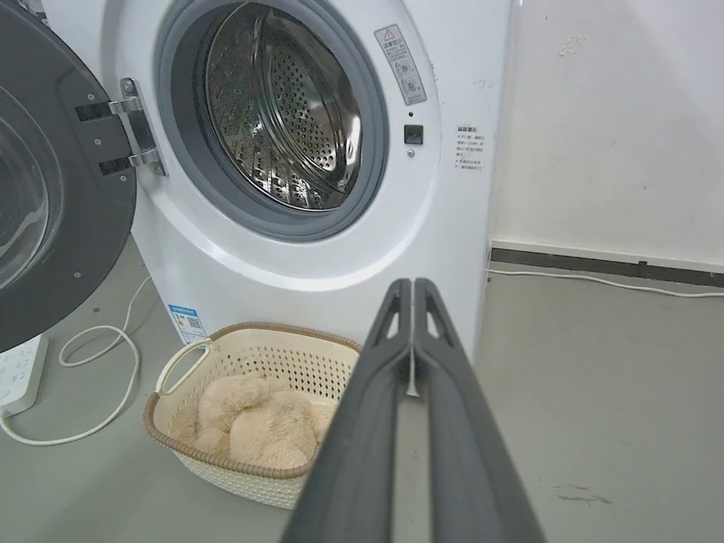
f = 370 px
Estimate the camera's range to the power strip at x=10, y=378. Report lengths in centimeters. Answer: 81.4
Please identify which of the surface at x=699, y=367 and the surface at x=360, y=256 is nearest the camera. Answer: surface at x=360, y=256
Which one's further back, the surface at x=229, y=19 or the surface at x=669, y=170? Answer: surface at x=669, y=170
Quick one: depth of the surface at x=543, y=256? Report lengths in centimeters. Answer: 98.4
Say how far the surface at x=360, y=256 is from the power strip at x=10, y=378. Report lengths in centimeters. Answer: 80.8
